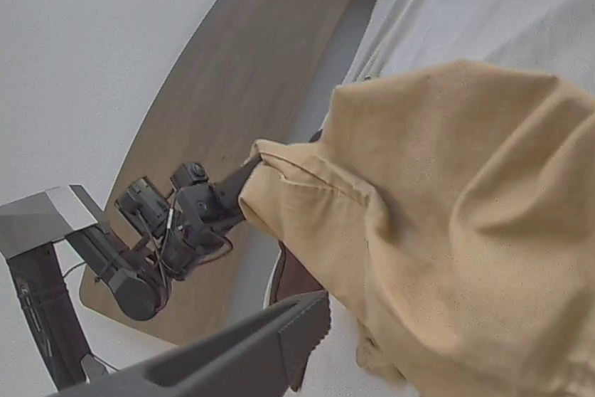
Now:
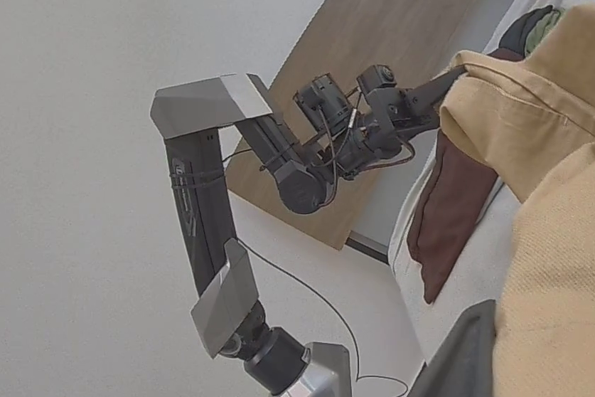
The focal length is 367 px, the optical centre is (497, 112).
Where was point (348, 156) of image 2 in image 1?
[175, 256]
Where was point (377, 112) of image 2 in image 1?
[187, 211]
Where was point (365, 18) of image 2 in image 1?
[200, 108]
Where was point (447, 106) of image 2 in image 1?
[244, 197]
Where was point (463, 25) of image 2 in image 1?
[301, 103]
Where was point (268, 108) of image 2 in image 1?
[93, 218]
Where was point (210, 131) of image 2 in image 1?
[46, 247]
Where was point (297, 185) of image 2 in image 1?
[131, 292]
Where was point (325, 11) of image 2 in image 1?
[160, 104]
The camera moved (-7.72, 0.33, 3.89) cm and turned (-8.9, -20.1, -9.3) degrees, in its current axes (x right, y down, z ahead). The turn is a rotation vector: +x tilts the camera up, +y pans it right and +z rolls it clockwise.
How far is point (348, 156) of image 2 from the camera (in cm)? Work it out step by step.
Same point in image 1: (175, 256)
Lens distortion: too large to triangulate
Depth ≈ 40.3 cm
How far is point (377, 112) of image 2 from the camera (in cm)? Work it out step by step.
Same point in image 1: (187, 211)
Lens distortion: too large to triangulate
Depth ≈ 37.6 cm
